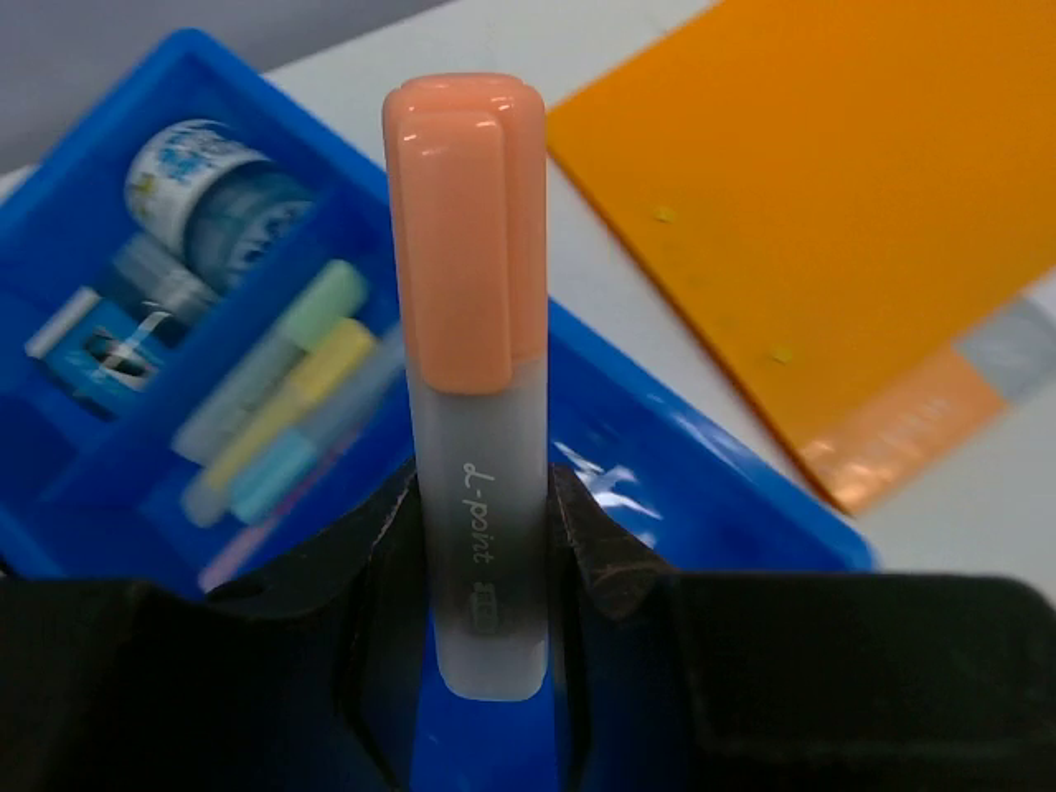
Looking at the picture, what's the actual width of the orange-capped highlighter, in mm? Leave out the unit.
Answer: 22
